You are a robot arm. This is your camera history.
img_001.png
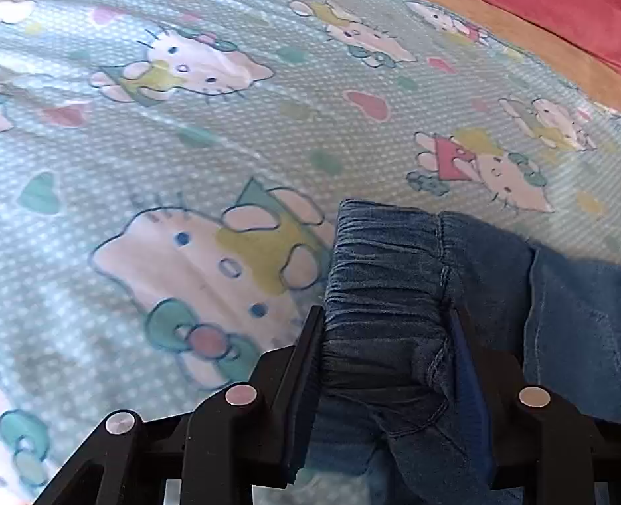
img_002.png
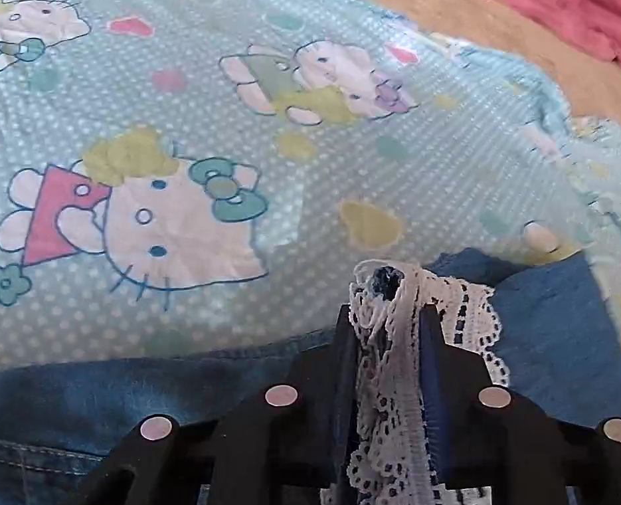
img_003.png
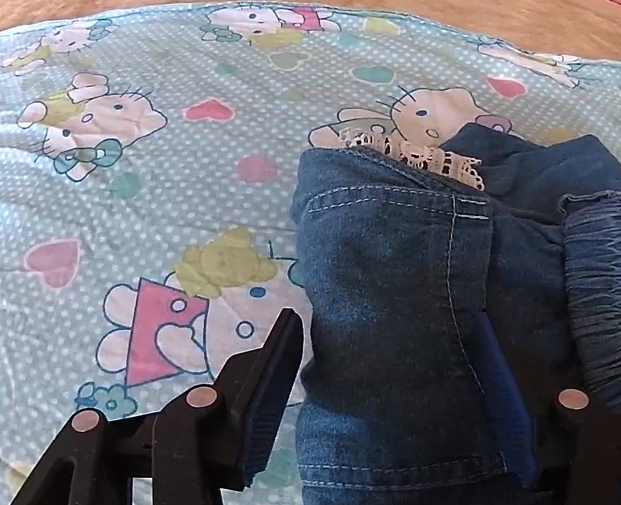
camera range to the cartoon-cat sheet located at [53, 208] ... 20 centimeters
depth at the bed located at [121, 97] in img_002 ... 19 centimeters
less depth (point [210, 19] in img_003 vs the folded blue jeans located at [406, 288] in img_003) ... The folded blue jeans located at [406, 288] in img_003
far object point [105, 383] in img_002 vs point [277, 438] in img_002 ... Point [105, 383] in img_002
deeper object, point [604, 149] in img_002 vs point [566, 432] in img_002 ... Point [604, 149] in img_002
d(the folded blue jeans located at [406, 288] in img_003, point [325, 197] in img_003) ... 5 centimeters
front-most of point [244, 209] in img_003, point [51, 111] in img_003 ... Point [244, 209] in img_003
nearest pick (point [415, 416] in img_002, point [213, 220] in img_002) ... Point [415, 416] in img_002
